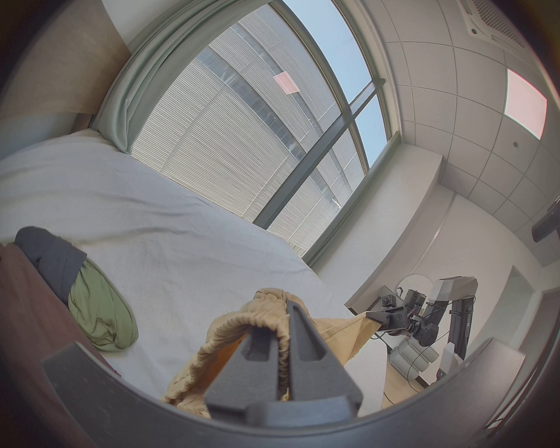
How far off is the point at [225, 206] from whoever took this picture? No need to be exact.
Around 131cm.

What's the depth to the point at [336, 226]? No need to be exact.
Around 203cm.

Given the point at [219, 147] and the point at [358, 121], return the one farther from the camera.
The point at [358, 121].

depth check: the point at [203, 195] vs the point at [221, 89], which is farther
The point at [203, 195].

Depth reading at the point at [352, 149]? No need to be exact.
Around 173cm.

